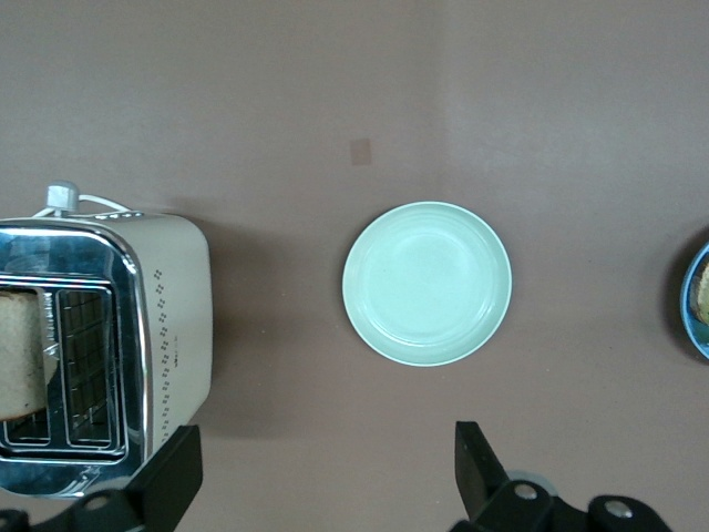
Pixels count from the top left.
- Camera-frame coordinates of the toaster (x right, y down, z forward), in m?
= (-0.202, 0.016, 0.343)
